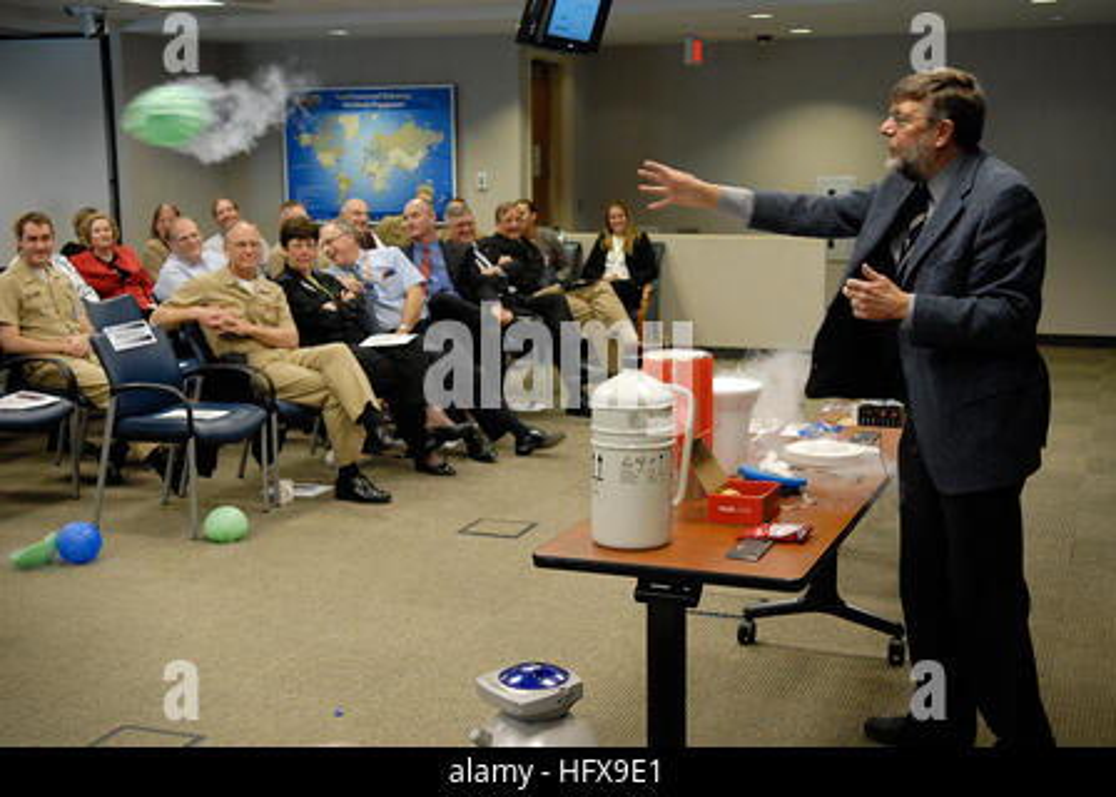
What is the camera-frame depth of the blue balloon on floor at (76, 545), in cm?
479.7
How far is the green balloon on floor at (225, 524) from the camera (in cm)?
514.1
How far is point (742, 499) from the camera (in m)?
2.62
